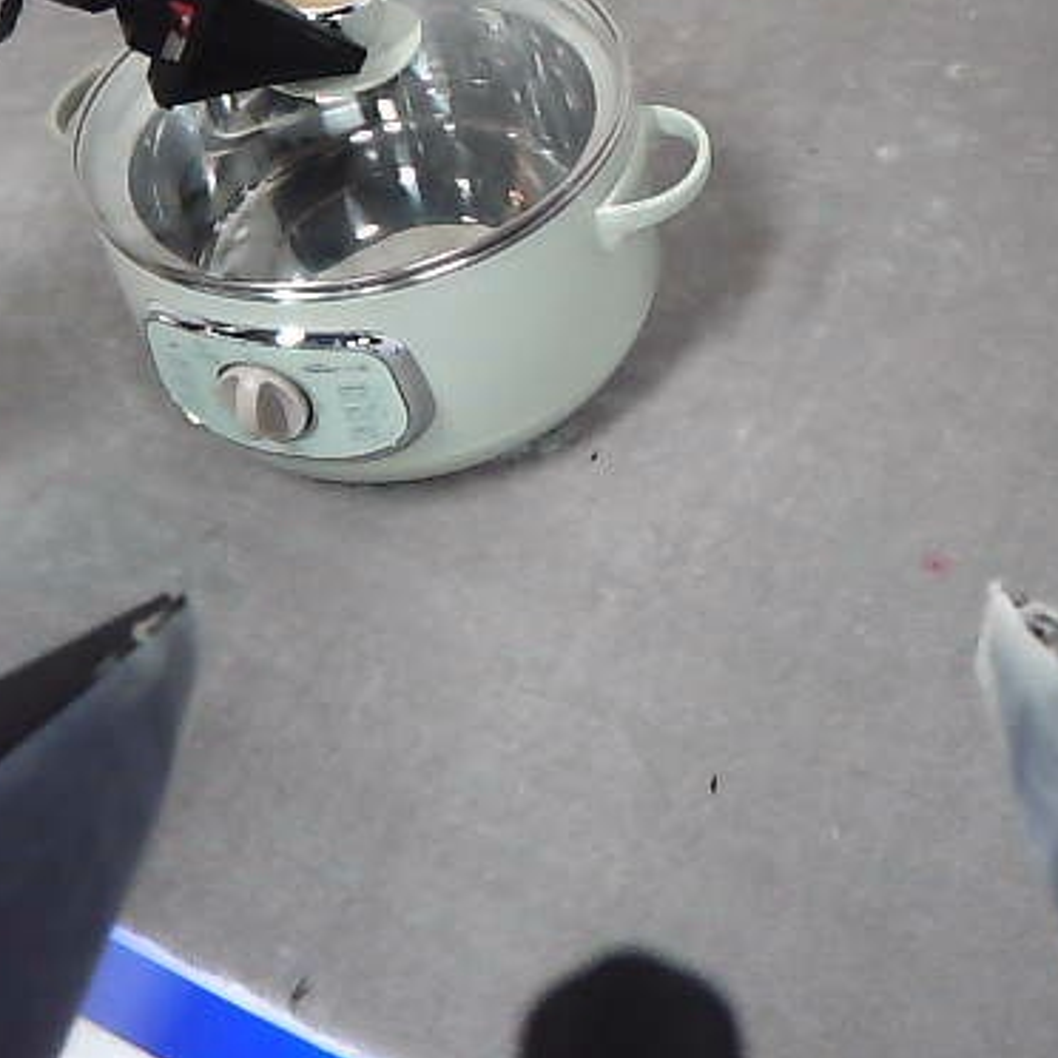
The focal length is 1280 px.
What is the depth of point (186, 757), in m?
0.505
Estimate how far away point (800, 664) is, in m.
0.506
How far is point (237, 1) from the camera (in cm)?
47.1
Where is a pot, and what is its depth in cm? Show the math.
Position in the image: (317, 305)
Edges: (144, 332), (633, 102)
Size in pixels = sqrt((633 - 144)^2 + (332 - 102)^2) = 540 px
Real size: about 22.0 cm
Distance from the camera = focal length * real size / size in pixels = 1280 * 22.0 / 540 = 52.1 cm
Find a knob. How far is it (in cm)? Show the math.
Position in the image: (265, 399)
Edges: (228, 366), (298, 436)
Size in pixels = sqrt((298 - 228)^2 + (436 - 366)^2) = 99 px
Real size: about 3.9 cm
Distance from the camera = focal length * real size / size in pixels = 1280 * 3.9 / 99 = 50.4 cm
